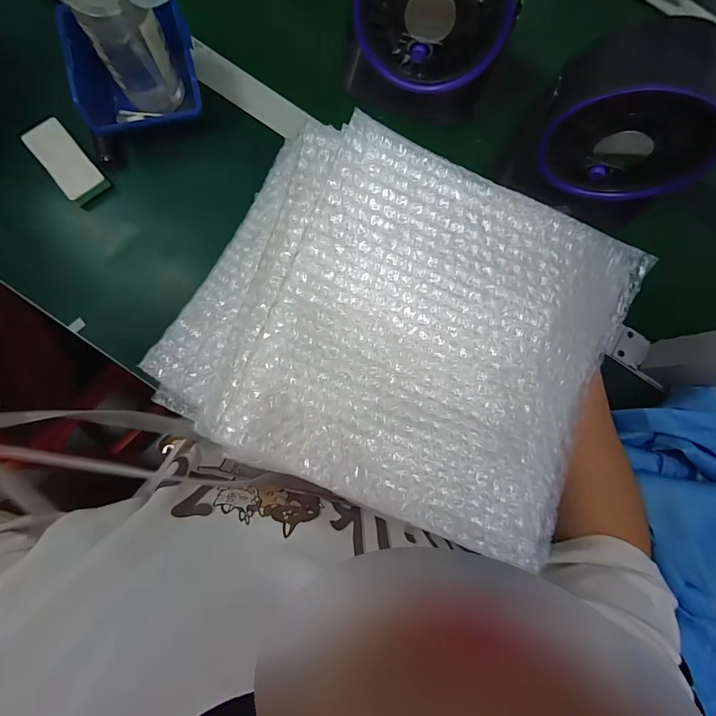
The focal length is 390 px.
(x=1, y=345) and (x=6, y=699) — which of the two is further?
(x=1, y=345)

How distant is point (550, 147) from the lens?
0.355 meters

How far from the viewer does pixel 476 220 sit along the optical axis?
28.6 cm

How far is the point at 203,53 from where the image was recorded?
1.343ft

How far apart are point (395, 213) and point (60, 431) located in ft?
2.321

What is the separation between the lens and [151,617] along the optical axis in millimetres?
192

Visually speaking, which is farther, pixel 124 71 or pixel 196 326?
pixel 124 71

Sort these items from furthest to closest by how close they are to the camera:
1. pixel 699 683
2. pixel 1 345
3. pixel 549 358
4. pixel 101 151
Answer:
pixel 1 345, pixel 101 151, pixel 699 683, pixel 549 358

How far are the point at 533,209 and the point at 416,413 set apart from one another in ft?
0.573

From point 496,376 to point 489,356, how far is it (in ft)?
0.053

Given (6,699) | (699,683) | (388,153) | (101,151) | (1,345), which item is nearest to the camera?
(6,699)

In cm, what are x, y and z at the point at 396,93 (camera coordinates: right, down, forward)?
(4.4, -30.2, 42.2)

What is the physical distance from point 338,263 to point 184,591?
22.2 centimetres

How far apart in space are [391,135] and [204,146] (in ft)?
0.846

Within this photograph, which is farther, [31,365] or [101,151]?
[31,365]

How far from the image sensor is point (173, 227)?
0.413m

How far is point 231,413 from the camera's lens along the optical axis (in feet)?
0.936

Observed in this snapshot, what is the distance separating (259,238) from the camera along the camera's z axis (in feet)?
1.022

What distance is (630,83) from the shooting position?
1.000 feet

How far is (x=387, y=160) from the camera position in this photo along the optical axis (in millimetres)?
274

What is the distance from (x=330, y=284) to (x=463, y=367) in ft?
0.395

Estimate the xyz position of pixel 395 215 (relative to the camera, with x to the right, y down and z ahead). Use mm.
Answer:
(28, -108, 286)

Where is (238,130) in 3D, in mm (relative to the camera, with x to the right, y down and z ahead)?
(-136, -260, 420)
